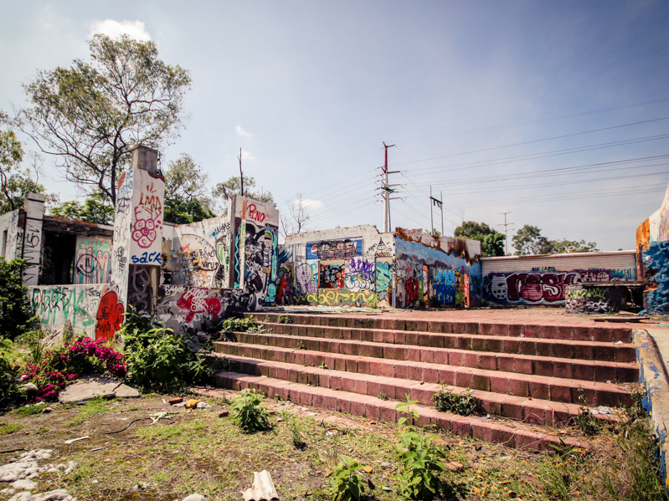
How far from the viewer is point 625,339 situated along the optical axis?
4.88 meters

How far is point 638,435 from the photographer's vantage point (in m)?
2.95

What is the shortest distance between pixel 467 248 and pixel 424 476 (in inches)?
805

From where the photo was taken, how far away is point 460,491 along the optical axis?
2.78m

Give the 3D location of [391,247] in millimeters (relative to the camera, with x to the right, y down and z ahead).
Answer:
(2210, -103, 14583)

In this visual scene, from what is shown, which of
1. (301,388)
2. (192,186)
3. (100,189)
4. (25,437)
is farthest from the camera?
(192,186)

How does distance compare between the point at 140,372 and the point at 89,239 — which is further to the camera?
the point at 89,239

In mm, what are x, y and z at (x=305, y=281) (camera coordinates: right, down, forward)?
(-1402, 1451, 16418)

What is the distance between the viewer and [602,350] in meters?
4.60

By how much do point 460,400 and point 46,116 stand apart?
23.8 meters

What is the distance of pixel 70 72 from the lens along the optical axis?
18.0 meters

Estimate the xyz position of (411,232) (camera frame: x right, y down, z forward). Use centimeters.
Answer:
(322, -72, 1571)

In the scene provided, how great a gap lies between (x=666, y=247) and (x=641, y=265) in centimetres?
342

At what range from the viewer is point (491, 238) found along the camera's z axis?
106 ft

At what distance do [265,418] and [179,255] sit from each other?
10.3 meters

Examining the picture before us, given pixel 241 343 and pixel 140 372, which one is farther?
pixel 241 343

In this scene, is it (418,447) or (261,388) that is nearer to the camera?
(418,447)

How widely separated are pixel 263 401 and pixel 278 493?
247 cm

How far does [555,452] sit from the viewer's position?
3.32m

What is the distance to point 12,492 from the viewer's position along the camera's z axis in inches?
98.9

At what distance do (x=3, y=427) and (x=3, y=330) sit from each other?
5.71m

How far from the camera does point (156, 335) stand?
19.3ft

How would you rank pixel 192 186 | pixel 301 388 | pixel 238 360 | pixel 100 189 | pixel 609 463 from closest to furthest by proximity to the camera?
pixel 609 463 < pixel 301 388 < pixel 238 360 < pixel 100 189 < pixel 192 186
